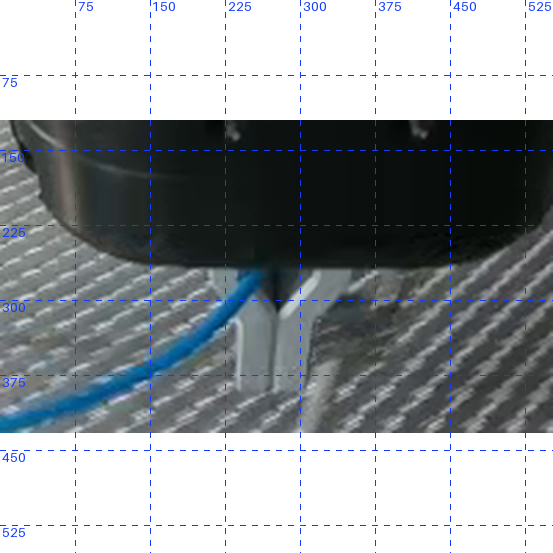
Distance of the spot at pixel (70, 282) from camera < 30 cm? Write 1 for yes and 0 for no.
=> 0
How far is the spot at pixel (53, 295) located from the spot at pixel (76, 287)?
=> 1.4 cm
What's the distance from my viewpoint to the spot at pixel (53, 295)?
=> 42.7 cm
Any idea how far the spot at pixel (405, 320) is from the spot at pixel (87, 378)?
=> 17.5 cm
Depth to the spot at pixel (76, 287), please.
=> 43.6 cm
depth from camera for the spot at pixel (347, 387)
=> 41.0 cm
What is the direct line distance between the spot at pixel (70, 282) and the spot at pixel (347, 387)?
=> 15.5 cm
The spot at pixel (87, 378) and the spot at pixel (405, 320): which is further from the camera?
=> The spot at pixel (405, 320)
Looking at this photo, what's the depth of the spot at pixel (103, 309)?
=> 42.6 cm
